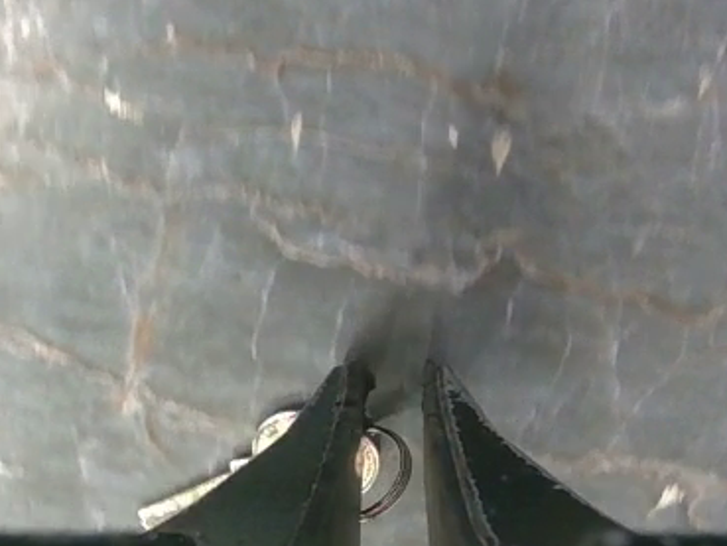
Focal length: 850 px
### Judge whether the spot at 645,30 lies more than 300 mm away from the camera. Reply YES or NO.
NO

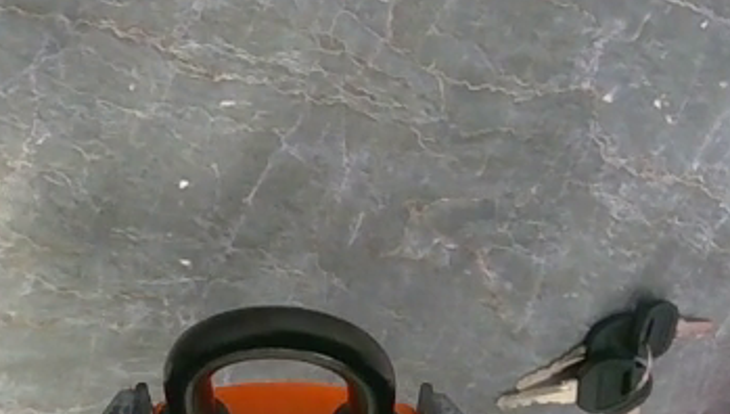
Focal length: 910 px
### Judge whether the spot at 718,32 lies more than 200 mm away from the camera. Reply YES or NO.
YES

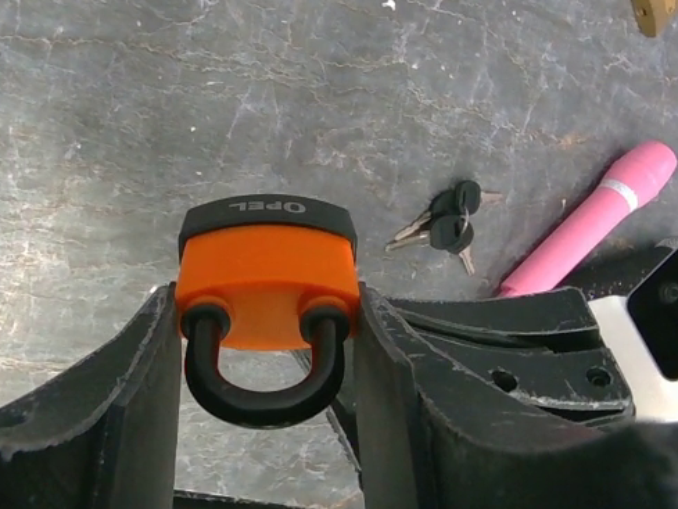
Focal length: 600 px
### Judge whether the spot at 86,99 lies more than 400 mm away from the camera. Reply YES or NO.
NO

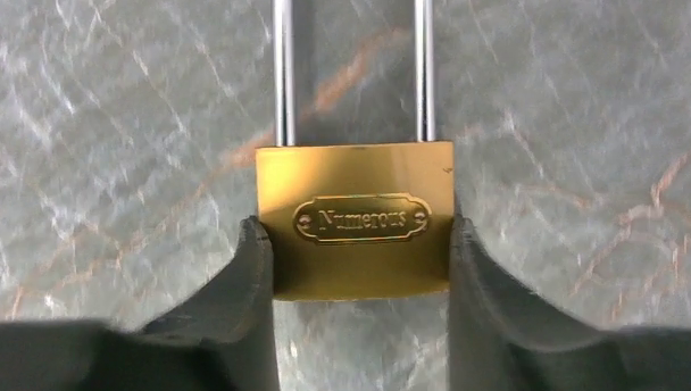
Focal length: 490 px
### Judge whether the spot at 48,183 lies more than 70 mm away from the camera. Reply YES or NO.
YES

